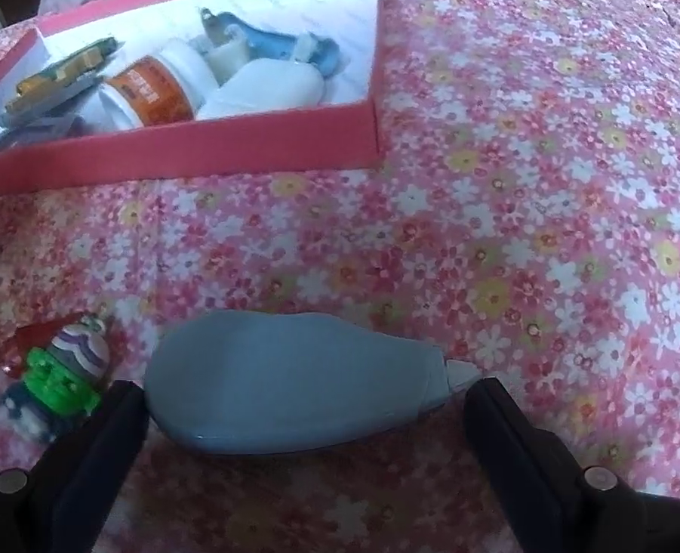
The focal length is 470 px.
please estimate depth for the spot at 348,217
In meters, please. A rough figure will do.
0.16 m
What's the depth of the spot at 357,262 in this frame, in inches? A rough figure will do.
6 in
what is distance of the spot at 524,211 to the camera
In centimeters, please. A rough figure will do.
15 cm
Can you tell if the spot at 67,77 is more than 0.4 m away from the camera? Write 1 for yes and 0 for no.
0
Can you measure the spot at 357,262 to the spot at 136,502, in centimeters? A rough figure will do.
10 cm
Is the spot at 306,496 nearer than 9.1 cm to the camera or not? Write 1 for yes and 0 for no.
0
